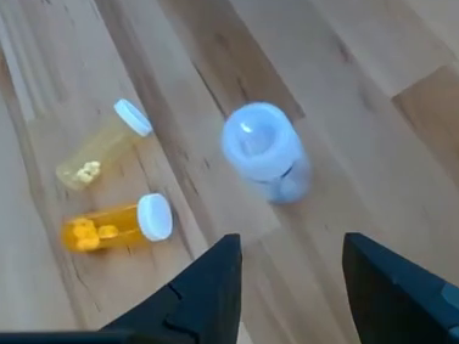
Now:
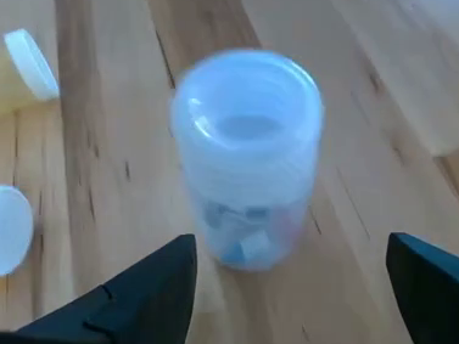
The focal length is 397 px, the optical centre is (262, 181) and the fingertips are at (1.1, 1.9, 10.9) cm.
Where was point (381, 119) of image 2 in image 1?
[352, 80]
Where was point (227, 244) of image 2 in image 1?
[273, 192]
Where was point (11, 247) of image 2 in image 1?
[165, 223]
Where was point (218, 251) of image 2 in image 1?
[270, 195]
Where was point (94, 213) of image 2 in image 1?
[198, 193]
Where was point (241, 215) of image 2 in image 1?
[274, 181]
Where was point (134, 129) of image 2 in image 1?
[201, 135]
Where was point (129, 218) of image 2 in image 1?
[217, 190]
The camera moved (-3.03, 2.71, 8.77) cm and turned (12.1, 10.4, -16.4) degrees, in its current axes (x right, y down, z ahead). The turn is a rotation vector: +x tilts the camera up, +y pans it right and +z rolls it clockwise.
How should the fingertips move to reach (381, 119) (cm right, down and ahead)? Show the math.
Match in image 1: (352, 80)
Lens distortion: small
Corrected for the turn = (352, 80) rotated by (-12.1, -10.4, 16.4) degrees = (290, 184)
Parallax in x = 290 − 381 = -91 px
Pixels from centre = 290 − 262 = 28 px
Depth = (focal length × move right − pixels from centre × move ahead) ÷ parallax = (397 × (-3.03) − 28 × 8.77) ÷ (-91) = (-1202.91 − 245.56) ÷ (-91) = -1448.47 ÷ (-91) = 15.9 cm
Right of the camera = (x − centre x) × depth ÷ focal length = (381 − 262) × 15.9 ÷ 397 = 4.8 cm
Down from the camera = (y − centre y) × depth ÷ focal length = (119 − 181) × 15.9 ÷ 397 = -2.5 cm
From the fingertips = (right, down, depth) − fingertips = (4.8, -2.5, 15.9) − (1.1, 1.9, 10.9) = (3.7, -4.4, 5.0) cm
Would the fingertips close on that exact spot? no
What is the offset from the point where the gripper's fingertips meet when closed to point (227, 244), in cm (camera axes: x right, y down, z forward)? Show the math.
Match in image 1: (273, 192)
Lens distortion: small
Corrected for the turn = (273, 192) rotated by (-12.1, -10.4, 16.4) degrees = (184, 270)
Parallax in x = 184 − 227 = -43 px
Pixels from centre = 184 − 262 = -78 px
Depth = (focal length × move right − pixels from centre × move ahead) ÷ parallax = (397 × (-3.03) − (-78) × 8.77) ÷ (-43) = (-1202.91 − (-684.06)) ÷ (-43) = -518.85 ÷ (-43) = 12.1 cm
Right of the camera = (x − centre x) × depth ÷ focal length = (227 − 262) × 12.1 ÷ 397 = -1.1 cm
Down from the camera = (y − centre y) × depth ÷ focal length = (244 − 181) × 12.1 ÷ 397 = 1.9 cm
From the fingertips = (right, down, depth) − fingertips = (-1.1, 1.9, 12.1) − (1.1, 1.9, 10.9) = (-2.2, 0.0, 1.2) cm
Would the fingertips close on that exact spot? maybe
